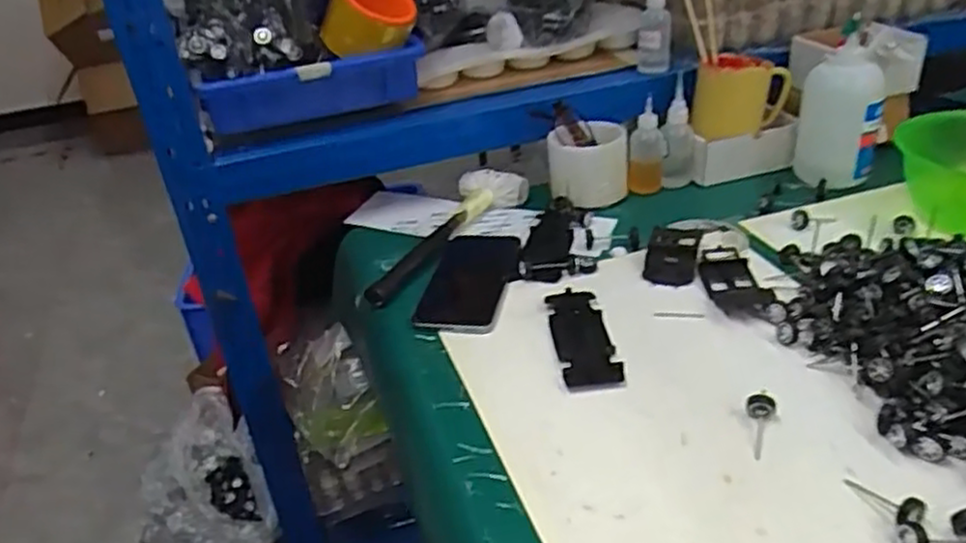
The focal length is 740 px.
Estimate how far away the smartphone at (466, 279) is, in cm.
72.1
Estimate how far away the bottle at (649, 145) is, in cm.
83.9
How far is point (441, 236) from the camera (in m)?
0.774
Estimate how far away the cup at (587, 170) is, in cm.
84.4
